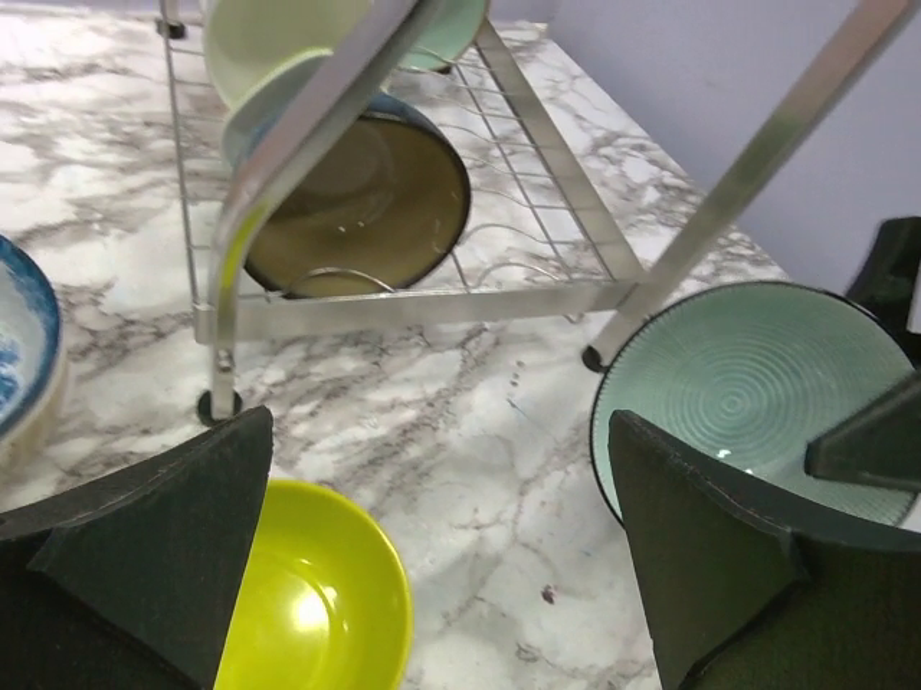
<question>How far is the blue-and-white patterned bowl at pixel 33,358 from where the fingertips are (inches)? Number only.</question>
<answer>8</answer>
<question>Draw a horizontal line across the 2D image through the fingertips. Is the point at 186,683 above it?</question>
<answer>no</answer>
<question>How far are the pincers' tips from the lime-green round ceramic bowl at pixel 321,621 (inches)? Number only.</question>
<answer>6</answer>
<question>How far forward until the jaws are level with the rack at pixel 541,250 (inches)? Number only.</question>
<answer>12</answer>
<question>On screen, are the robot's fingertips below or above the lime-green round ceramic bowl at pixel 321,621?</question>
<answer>above</answer>
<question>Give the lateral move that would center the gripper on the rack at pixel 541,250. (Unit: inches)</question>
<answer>right by 3</answer>
